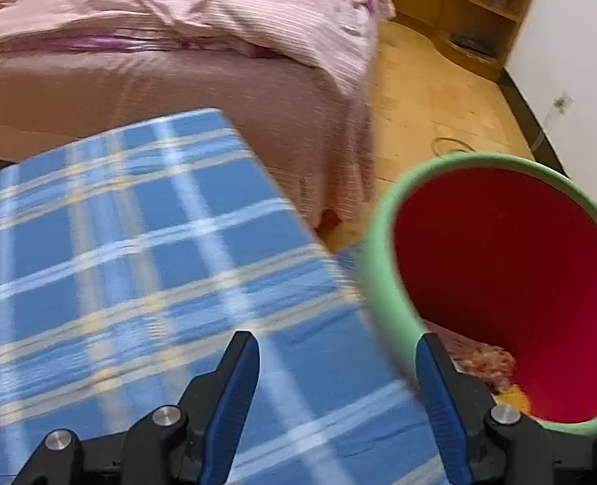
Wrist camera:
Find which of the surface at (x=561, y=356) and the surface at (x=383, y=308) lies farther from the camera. the surface at (x=561, y=356)
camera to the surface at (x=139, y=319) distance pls about 20.7 centimeters
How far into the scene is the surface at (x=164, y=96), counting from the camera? about 71.1 centimeters
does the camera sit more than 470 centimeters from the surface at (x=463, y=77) no
